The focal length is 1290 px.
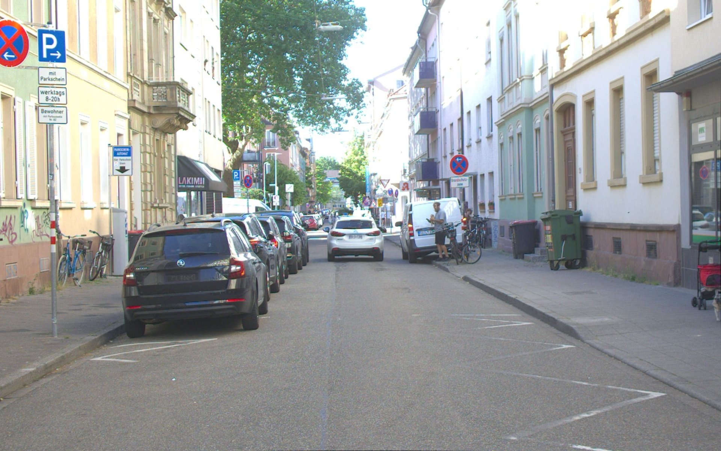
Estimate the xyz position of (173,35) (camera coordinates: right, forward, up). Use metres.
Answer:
(-6.13, 42.77, 6.13)

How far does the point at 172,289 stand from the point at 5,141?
24.5 feet

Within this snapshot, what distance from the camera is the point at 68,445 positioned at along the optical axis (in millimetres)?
9028

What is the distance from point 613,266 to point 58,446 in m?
19.8

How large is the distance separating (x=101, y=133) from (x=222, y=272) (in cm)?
1570

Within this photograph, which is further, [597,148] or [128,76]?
[128,76]

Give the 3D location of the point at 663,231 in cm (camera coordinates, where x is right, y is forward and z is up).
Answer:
(543, 2286, -19)

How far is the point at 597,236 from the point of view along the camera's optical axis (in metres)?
29.1

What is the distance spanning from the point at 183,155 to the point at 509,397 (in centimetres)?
3559

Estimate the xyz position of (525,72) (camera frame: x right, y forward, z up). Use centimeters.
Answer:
(513, 3936, 450)

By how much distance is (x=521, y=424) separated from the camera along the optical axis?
9432 mm

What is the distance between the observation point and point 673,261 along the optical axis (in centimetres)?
2241

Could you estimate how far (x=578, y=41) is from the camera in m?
32.1

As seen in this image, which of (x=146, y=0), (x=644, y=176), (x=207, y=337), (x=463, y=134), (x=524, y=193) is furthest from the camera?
(x=463, y=134)

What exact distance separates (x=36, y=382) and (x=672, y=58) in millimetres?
13717

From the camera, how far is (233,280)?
16238mm

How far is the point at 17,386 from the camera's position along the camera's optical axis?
38.8 ft

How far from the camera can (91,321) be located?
19.1 meters

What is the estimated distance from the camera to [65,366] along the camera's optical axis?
13761mm

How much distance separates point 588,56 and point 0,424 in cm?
2208

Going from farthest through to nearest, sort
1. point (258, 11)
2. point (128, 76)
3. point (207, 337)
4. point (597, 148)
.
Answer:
point (258, 11) > point (128, 76) > point (597, 148) > point (207, 337)

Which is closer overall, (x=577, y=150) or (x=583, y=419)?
(x=583, y=419)

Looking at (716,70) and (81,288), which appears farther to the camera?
(81,288)
